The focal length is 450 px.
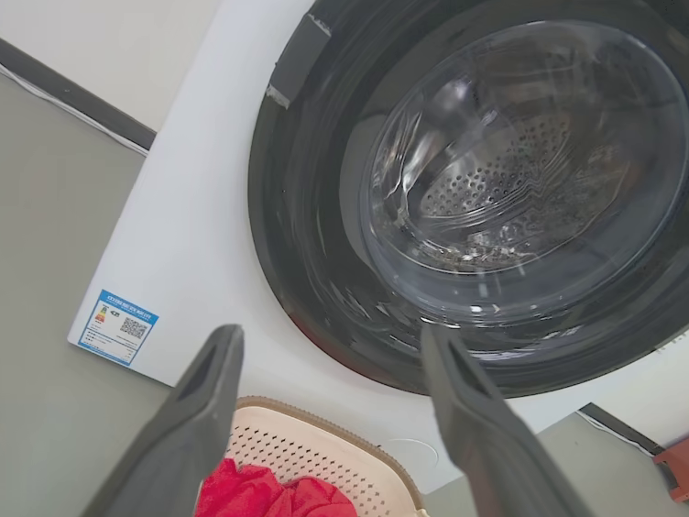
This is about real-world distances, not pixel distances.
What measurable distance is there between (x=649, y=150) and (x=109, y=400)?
0.712 meters

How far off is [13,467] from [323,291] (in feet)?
1.354

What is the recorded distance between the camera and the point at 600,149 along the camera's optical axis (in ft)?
1.491

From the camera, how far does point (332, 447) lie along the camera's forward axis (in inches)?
23.64

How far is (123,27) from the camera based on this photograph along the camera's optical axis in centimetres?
107.4

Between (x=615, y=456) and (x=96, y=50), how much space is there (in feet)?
6.449

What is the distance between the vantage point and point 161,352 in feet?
2.022

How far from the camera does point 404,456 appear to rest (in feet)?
2.335

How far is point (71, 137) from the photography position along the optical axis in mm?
1023

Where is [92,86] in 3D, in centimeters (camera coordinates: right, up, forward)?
(-63.0, 42.8, 115.5)

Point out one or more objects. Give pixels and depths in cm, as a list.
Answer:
- laundry basket (313, 441): 59.7 cm

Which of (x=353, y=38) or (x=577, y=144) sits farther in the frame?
(x=577, y=144)

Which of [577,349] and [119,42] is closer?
[577,349]

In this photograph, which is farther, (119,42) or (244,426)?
(119,42)

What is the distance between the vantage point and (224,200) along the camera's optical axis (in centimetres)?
48.1

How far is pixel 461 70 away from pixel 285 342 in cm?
36.9

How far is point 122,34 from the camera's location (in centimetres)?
108.3

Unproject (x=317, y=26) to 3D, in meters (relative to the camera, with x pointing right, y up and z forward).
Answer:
(-0.021, 0.178, 0.365)
